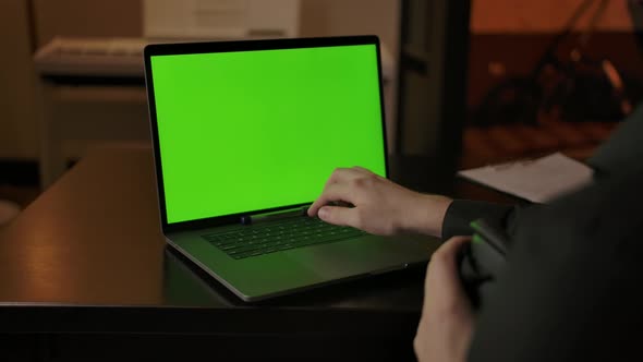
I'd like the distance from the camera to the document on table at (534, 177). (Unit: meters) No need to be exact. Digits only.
1.93
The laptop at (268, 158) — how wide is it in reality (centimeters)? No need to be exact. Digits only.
35
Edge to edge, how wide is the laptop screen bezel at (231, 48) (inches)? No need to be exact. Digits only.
14
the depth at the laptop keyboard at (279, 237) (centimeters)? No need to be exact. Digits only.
162
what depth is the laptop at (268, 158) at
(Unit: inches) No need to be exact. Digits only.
67
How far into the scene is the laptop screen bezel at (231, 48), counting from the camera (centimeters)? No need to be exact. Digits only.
166
